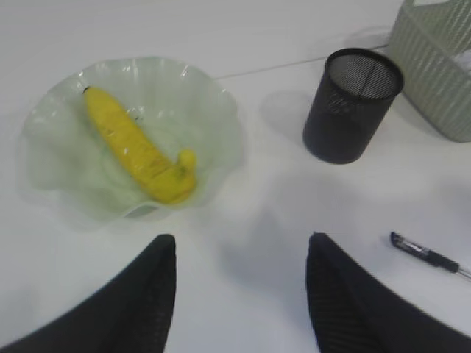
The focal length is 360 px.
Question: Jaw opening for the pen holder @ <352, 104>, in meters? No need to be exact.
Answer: 0.08

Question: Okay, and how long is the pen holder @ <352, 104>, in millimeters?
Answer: 132

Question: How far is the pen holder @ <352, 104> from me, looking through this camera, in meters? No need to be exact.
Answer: 0.37

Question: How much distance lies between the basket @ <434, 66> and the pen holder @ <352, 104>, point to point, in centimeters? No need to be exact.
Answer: 15

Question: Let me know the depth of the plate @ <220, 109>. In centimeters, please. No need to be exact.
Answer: 42

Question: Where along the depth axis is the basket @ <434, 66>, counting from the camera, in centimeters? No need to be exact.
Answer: 44

